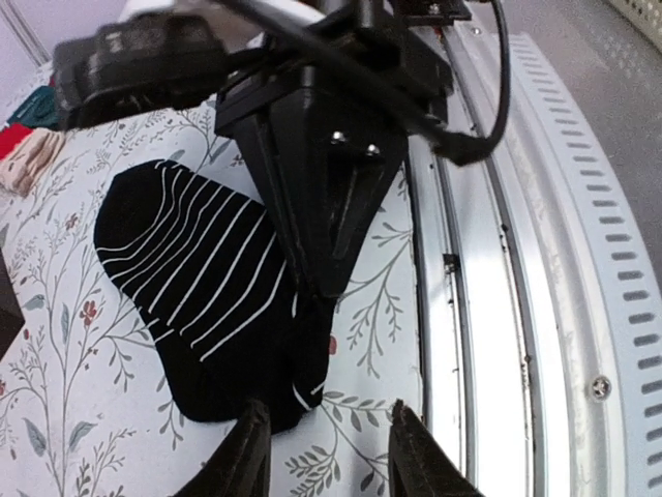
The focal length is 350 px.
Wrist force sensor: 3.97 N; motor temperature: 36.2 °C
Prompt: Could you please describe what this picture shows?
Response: A black robotic gripper is over a black fabric item with white stripes on a floral-patterned surface, with silver metal rails to the right.

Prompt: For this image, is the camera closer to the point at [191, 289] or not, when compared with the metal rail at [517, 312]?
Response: No.

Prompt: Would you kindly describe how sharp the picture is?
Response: Somewhat soft and slightly blurry.

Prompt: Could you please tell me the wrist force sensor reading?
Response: 3.97 N

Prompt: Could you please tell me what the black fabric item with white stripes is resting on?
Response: The striped black fabric item is resting on a white surface with a floral pattern.

